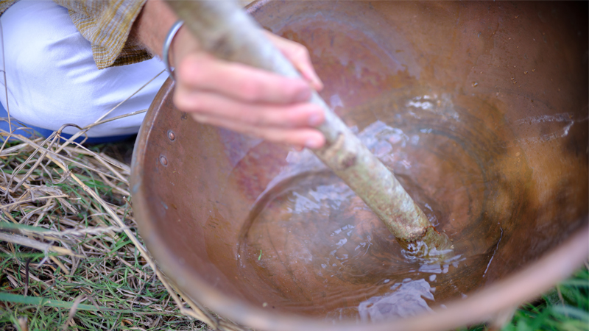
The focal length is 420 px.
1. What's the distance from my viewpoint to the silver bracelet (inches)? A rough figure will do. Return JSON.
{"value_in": 17}
